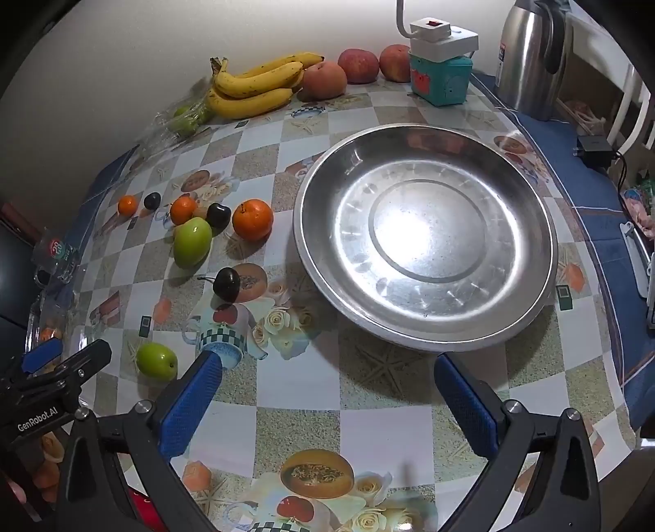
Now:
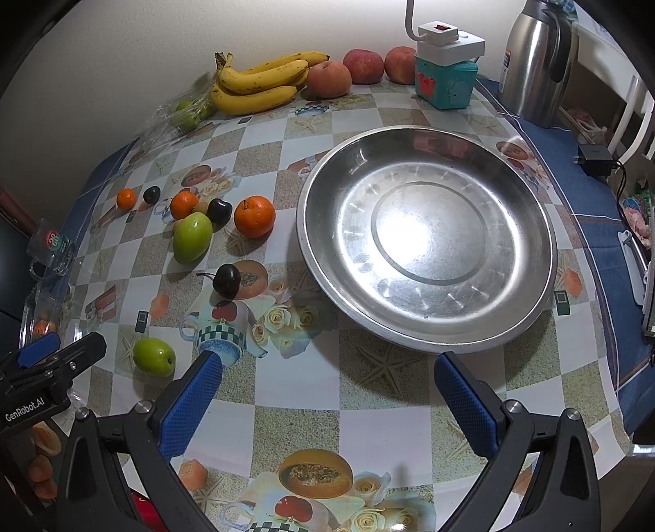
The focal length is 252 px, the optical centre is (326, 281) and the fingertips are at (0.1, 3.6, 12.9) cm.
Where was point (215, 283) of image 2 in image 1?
[216, 287]
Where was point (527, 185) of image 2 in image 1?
[526, 179]
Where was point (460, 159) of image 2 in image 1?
[456, 155]
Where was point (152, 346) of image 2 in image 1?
[154, 350]
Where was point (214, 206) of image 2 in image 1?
[213, 210]
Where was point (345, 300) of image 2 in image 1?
[343, 300]
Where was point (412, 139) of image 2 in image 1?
[407, 137]
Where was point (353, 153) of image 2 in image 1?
[348, 153]
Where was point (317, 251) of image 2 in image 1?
[315, 253]
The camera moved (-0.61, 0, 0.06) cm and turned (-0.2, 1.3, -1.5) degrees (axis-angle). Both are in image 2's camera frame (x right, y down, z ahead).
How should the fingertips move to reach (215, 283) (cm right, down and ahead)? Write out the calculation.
Same point in image 1: (216, 287)
Lens distortion: small
Without the rotation = (216, 287) rotated by (0.2, -1.3, 1.5) degrees = (209, 283)
Parallax in x = 209 − 215 = -6 px, too small to triangulate
Depth ≈ 20.5 cm
Right of the camera ≈ -9.7 cm
Down from the camera ≈ 0.2 cm
From the fingertips = (right, down, depth) − fingertips = (-9.7, 0.2, 20.5) − (0.1, 3.6, 12.9) = (-9.8, -3.4, 7.6) cm
Would closing now pinch that exact spot? no
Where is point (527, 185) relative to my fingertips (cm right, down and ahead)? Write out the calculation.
Same point in image 1: (526, 179)
Lens distortion: too large to triangulate
Depth ≈ 17.4 cm
Right of the camera ≈ 19.8 cm
Down from the camera ≈ -9.5 cm
From the fingertips = (right, down, depth) − fingertips = (19.8, -9.5, 17.4) − (0.1, 3.6, 12.9) = (19.7, -13.1, 4.5) cm
Would closing now pinch that exact spot? no
